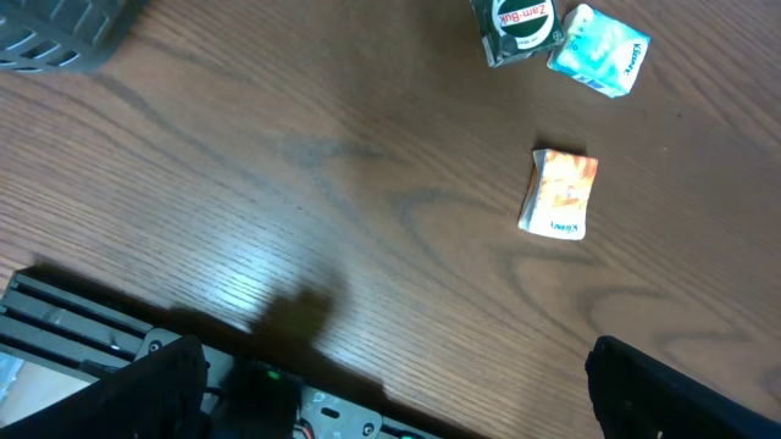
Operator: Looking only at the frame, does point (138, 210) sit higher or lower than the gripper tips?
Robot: higher
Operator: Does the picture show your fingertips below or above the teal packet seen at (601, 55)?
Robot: below
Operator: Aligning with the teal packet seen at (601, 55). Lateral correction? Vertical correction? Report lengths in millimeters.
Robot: right 178 mm, up 51 mm
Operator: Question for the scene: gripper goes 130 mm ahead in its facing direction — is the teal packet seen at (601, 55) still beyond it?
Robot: yep
